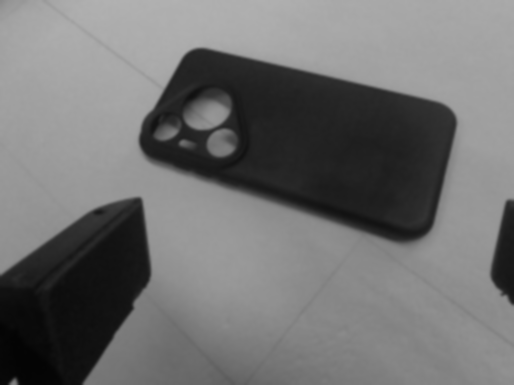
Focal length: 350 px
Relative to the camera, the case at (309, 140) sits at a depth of 187 mm.
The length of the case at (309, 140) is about 161 mm.
